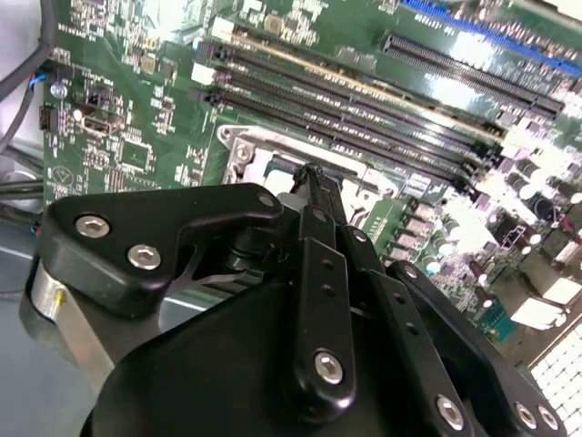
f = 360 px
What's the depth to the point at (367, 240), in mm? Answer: About 128 mm
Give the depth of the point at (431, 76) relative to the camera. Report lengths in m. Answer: About 0.170 m
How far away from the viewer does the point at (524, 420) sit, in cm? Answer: About 7.7 cm
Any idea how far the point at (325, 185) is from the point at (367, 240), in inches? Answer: About 1.3 in
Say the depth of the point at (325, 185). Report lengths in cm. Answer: About 15.1 cm
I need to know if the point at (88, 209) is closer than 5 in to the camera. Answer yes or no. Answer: Yes
